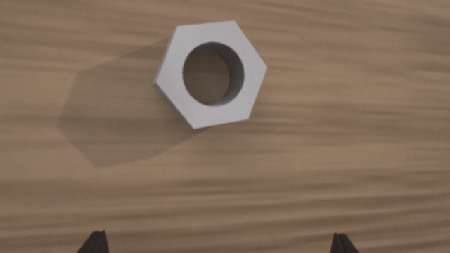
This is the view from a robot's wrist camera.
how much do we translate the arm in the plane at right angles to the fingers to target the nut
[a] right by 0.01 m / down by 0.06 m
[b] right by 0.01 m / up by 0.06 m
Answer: b
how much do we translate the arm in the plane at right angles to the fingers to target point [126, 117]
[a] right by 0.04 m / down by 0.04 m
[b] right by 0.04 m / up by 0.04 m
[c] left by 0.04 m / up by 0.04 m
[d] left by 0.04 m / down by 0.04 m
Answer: c
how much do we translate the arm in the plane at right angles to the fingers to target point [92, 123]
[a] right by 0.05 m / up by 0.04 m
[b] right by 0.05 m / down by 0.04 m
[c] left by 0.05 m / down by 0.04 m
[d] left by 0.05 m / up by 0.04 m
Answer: d
